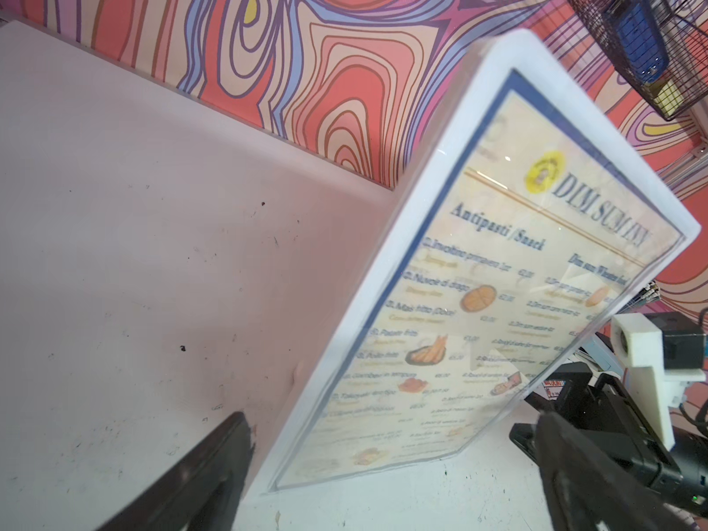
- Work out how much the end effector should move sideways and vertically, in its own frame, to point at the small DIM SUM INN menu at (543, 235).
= right: 0.080 m and up: 0.030 m
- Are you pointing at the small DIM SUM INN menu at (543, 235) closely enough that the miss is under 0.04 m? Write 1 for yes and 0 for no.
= 0
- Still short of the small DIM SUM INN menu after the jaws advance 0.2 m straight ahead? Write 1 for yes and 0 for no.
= 0
